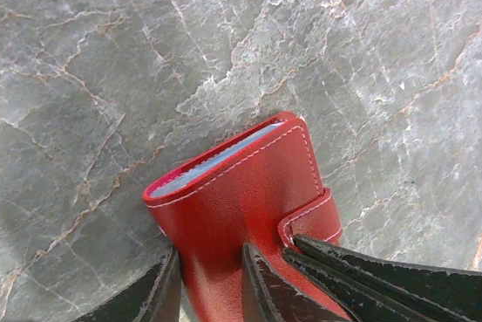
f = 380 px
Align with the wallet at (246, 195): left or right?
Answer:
right
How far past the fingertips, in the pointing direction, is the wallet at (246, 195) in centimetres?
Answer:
about 1.3 centimetres
